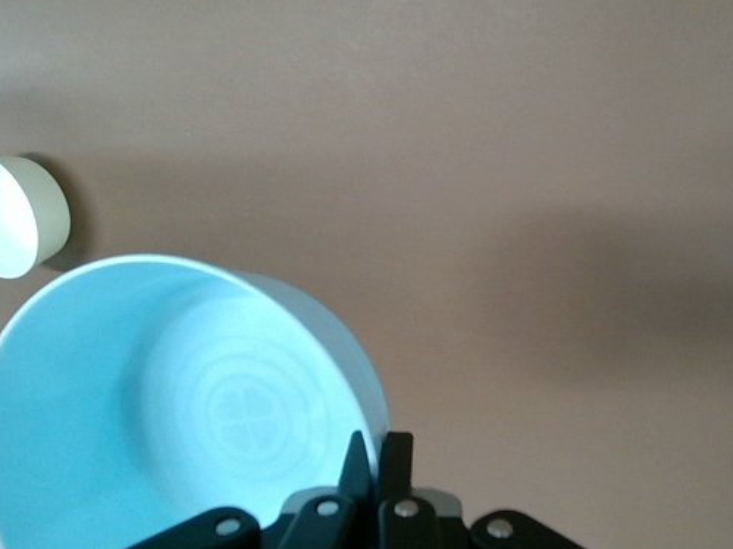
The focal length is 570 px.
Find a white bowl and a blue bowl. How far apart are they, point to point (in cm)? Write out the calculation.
White bowl: at (0, 213), depth ≈ 54.1 cm
Blue bowl: at (154, 420), depth ≈ 19.9 cm
Offset in the image plane ≈ 32.7 cm
Depth offset = 54.1 - 19.9 = 34.2 cm
Straight-line distance = √(offset in the image plane² + depth offset²) = √(32.7² + 34.2²) = 47.3 cm
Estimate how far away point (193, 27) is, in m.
0.440
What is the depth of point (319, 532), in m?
0.109
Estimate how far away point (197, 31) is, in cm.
44.0
